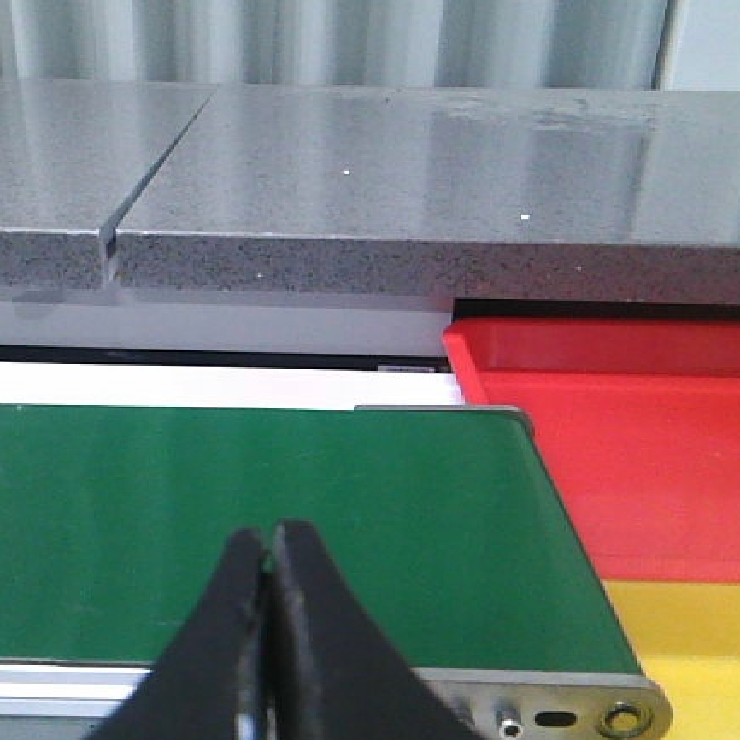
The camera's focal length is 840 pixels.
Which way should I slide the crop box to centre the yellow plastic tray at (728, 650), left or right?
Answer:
Right.
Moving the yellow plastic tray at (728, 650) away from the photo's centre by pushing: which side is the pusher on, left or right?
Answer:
Left.
